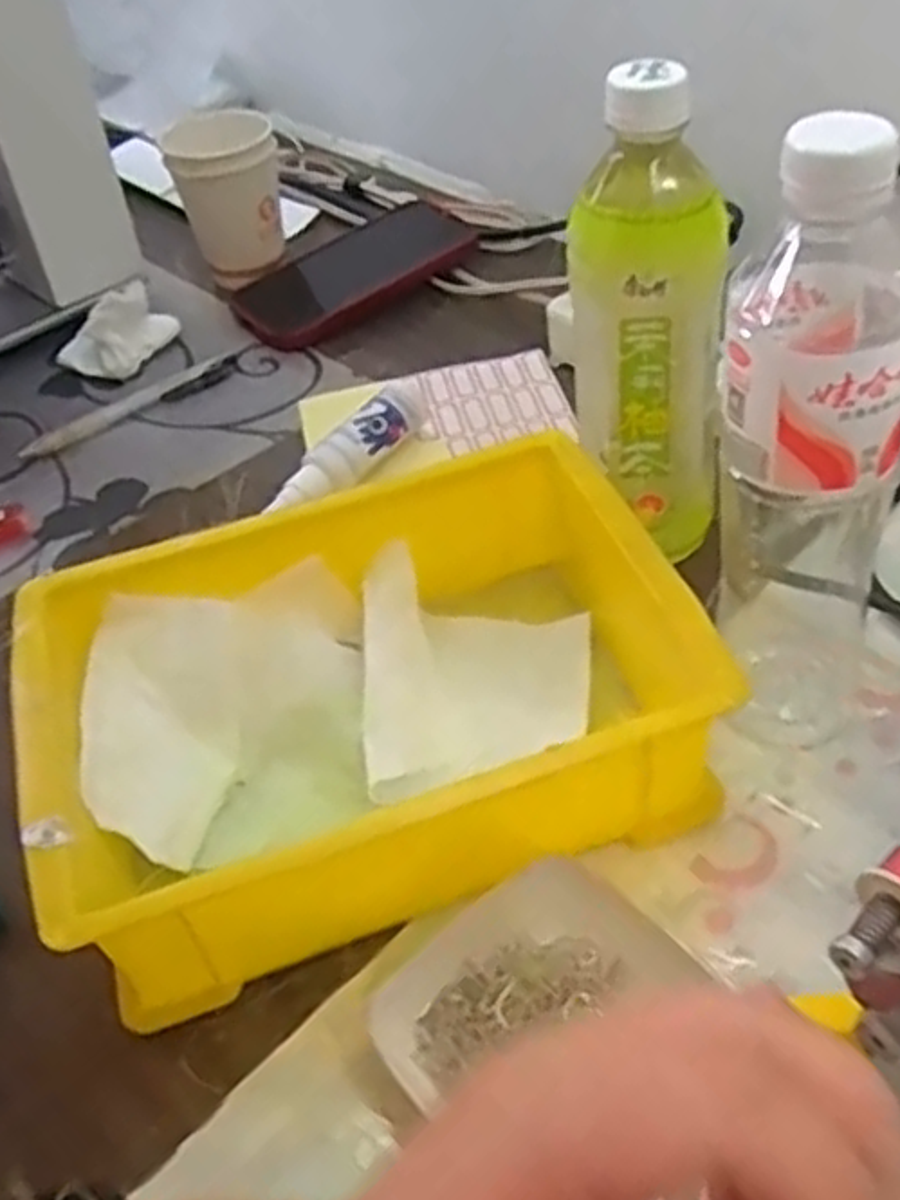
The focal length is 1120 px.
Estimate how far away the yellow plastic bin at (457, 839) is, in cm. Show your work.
Endpoints: (24, 863), (705, 607)
Actual span ~ 28.9 cm
Span in the image = sqrt((705 - 24)**2 + (863 - 607)**2) = 728 px
Distance = focal length * actual span / span in the image = 1120 * 28.9 / 728 = 44.5 cm
